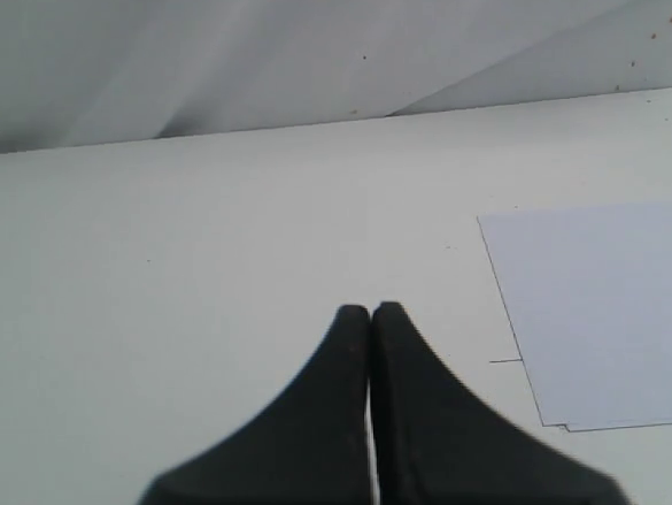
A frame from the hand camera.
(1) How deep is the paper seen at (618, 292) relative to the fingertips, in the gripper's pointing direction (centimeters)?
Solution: 25.1
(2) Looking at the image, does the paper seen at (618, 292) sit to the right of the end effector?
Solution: Yes
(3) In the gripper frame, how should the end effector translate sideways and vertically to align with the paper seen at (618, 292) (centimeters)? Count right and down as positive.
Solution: 17.4, 11.6
